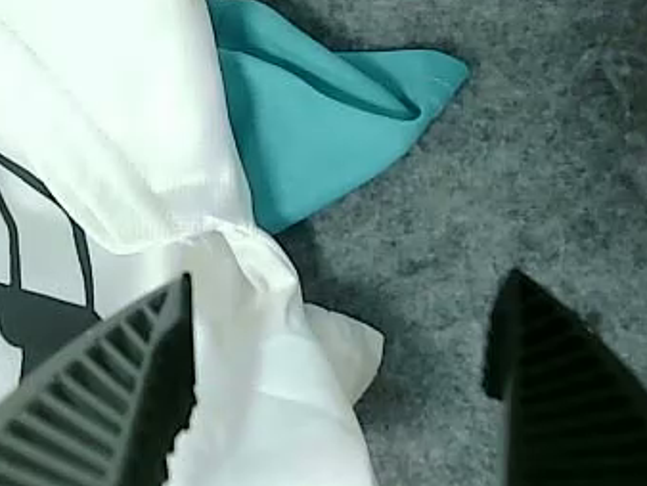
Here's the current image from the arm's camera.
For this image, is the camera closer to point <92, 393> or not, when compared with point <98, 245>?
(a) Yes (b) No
a

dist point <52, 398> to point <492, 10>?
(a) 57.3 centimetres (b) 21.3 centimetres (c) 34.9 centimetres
b

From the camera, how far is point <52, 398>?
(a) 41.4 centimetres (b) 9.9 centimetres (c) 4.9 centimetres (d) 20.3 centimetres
b

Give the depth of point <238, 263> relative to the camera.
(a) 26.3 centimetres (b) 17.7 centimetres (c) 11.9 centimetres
a

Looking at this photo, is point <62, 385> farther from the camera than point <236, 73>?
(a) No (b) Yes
a

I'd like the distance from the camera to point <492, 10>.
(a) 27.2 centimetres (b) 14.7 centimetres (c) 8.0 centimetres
a

